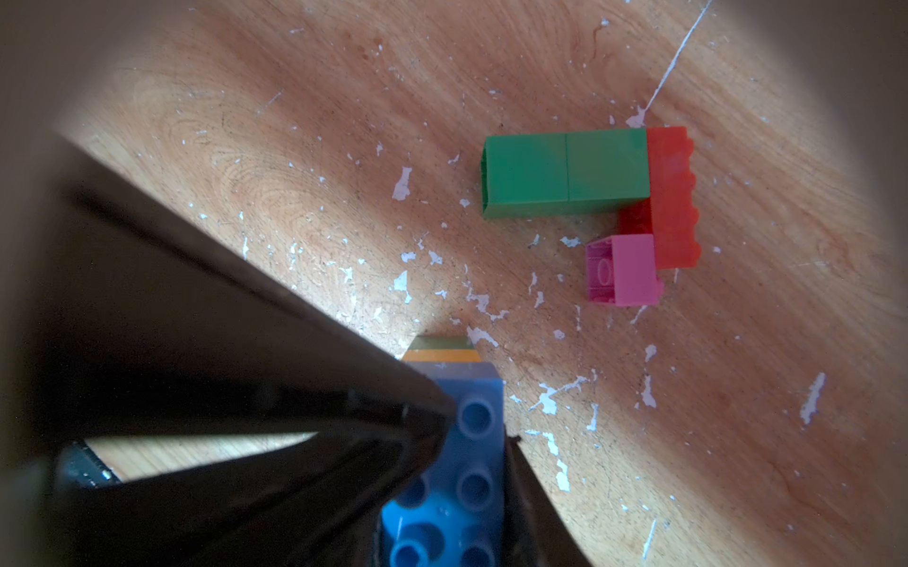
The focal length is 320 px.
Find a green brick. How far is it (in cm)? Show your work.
Pixel: (525, 162)
Edges: (482, 177), (567, 174)
Size in pixels = sqrt((567 - 482)**2 + (177 - 174)**2) = 85 px
Physical size ~ 4.0 cm
Distance from the camera = focal length * physical size / size in pixels = 320 * 4.0 / 85 = 15.1 cm
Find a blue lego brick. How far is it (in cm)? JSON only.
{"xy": [442, 520], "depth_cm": 7.9}
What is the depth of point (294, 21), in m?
0.192
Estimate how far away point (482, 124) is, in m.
0.185
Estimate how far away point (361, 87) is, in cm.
18.9
